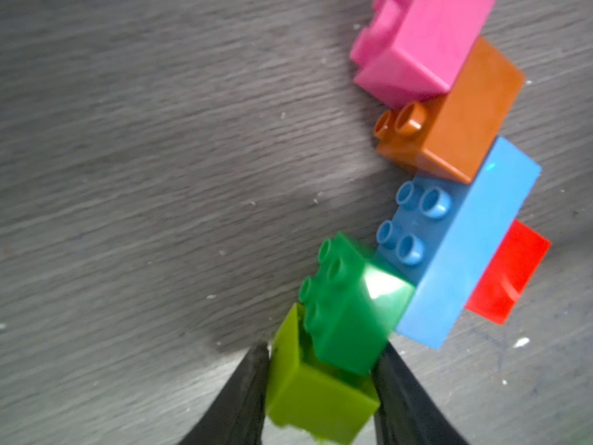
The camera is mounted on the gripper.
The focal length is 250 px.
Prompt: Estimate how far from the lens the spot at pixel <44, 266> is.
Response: Around 3.5 in.

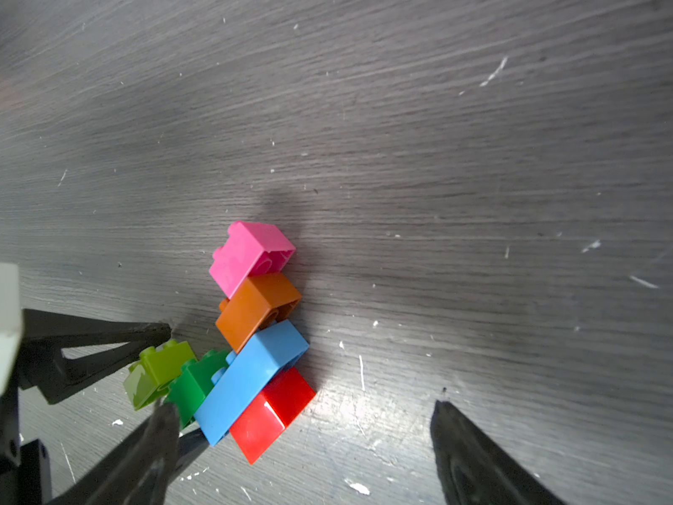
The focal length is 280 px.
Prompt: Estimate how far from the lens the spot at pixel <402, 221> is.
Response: Around 5.3 in.

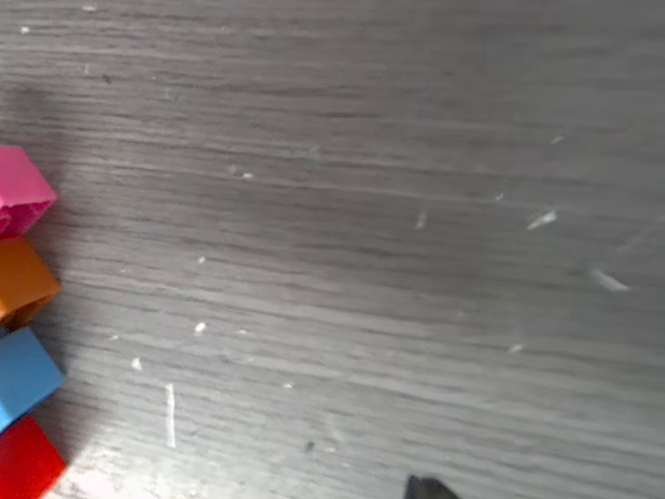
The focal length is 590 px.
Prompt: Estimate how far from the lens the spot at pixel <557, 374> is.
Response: Around 6.3 in.

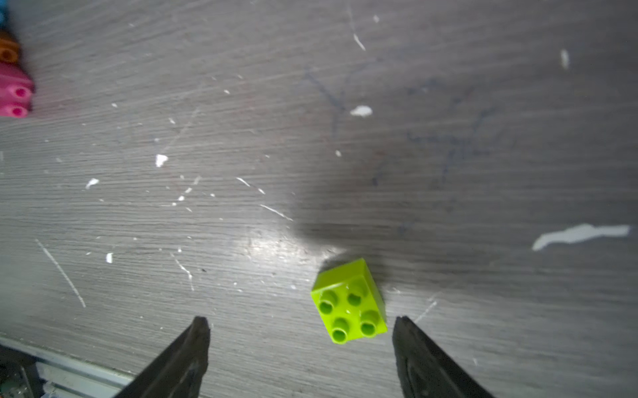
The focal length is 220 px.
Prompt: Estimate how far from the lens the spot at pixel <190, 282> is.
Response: Around 6.7 in.

